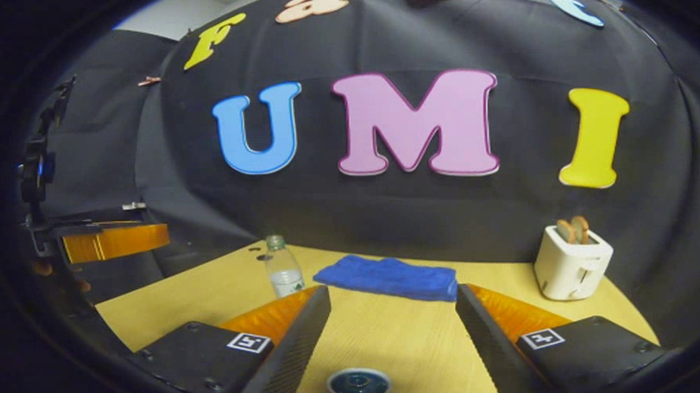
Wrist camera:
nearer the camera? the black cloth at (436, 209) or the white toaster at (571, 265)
white toaster

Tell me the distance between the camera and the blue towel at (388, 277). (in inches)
22.4

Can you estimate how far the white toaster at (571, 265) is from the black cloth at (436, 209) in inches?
14.0

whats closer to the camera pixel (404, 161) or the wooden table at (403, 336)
wooden table at (403, 336)

